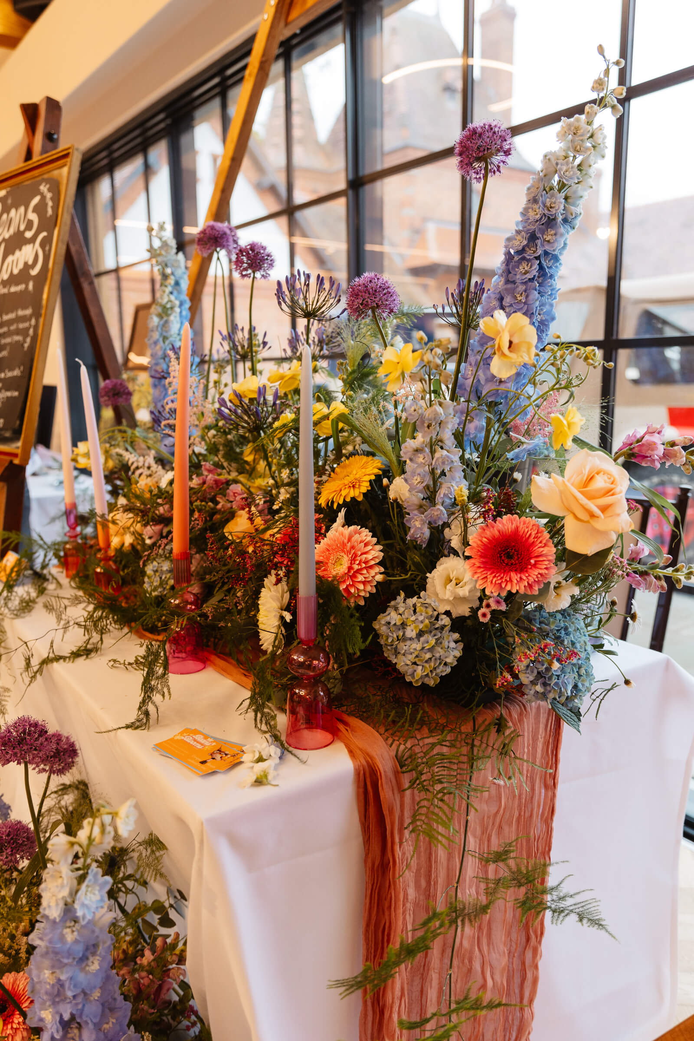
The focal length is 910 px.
What is the maximum extent of the pink glass candlestick at (189, 630)?
=> 13.8 cm
For the log: distance between the orange business card at (201, 751) and the pink glass candlestick at (189, 630)?
=> 21.4 cm
How far are the pink taper candle at (305, 509) and the orange taper candle at (182, 469) from each other?
=> 24.1 cm
Regardless of distance from the camera, is the orange business card at (201, 751) or the pink taper candle at (305, 509) bigger?
=> the pink taper candle
